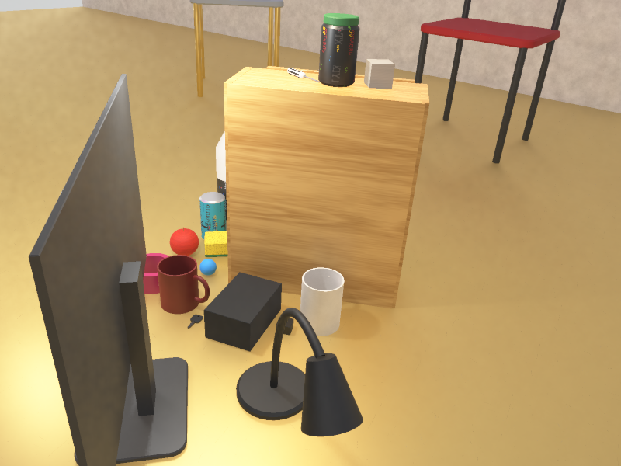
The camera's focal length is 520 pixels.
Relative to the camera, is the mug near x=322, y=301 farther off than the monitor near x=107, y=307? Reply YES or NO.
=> YES
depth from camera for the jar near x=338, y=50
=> Estimated at 39.2 in.
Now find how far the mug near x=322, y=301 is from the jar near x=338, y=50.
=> Roughly 19.3 in in a straight line.
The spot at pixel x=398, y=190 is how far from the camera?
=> Depth: 41.5 in.
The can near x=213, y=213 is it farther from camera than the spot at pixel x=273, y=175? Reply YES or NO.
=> YES
